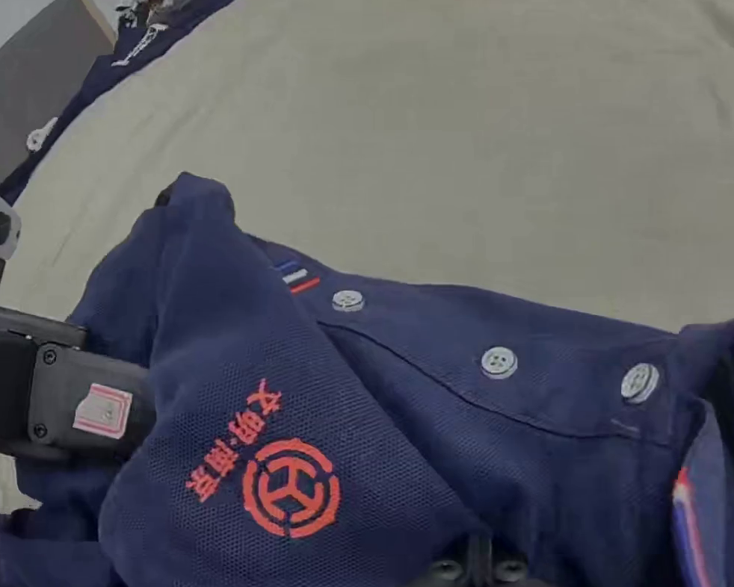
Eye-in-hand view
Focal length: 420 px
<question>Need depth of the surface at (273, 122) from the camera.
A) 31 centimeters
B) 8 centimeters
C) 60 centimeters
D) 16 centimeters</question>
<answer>A</answer>
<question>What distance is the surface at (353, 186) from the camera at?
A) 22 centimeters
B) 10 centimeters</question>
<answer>A</answer>
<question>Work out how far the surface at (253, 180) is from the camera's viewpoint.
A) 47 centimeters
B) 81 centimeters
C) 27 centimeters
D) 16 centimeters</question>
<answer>C</answer>
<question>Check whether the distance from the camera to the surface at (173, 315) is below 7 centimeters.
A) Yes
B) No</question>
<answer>B</answer>
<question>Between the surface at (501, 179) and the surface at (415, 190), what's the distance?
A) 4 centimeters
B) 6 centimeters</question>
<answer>A</answer>
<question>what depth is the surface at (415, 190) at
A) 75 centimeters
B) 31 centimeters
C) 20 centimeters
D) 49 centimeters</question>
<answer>C</answer>
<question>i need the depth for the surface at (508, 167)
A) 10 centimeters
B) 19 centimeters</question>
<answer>B</answer>
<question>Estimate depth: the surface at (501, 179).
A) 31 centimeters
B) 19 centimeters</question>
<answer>B</answer>
